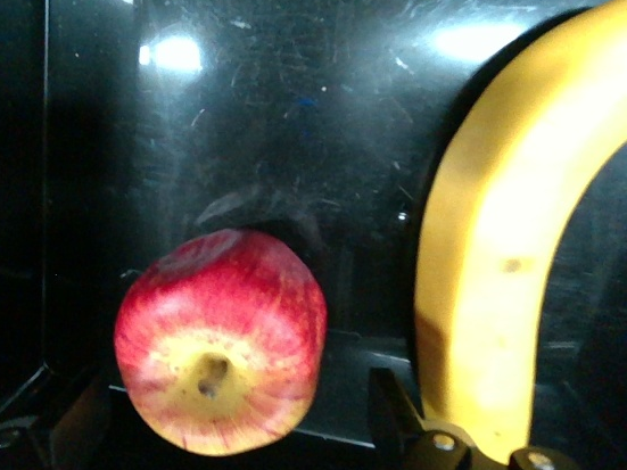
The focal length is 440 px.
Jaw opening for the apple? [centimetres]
About 6.9 cm.
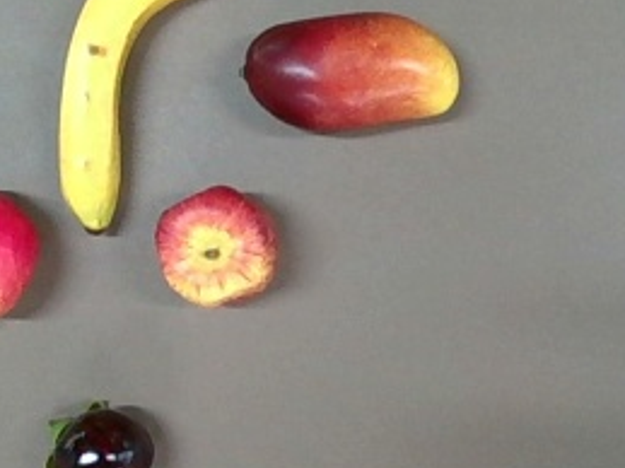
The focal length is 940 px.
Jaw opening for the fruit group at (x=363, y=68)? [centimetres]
About 6.3 cm.
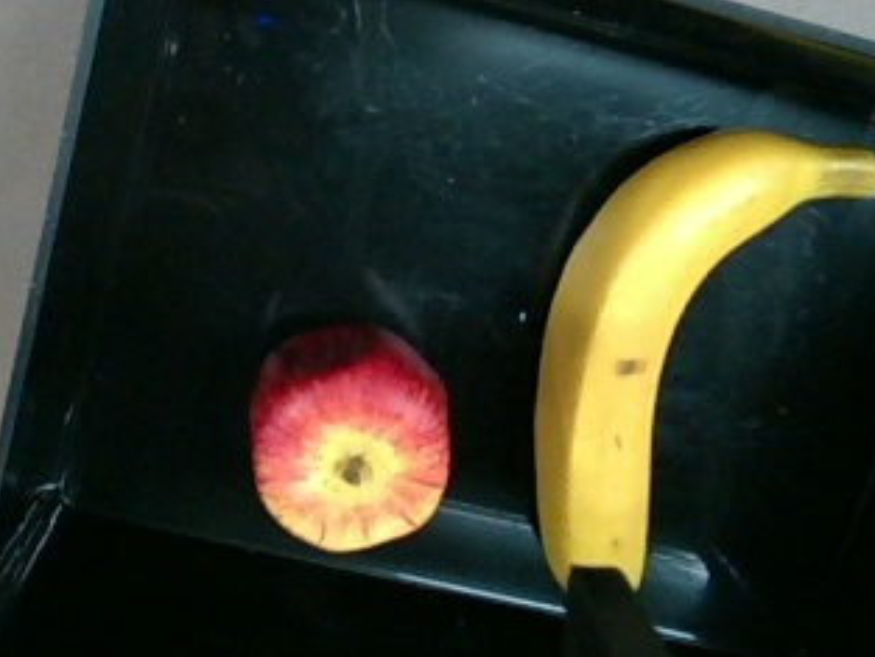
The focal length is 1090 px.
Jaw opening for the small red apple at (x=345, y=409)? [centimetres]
About 6.1 cm.
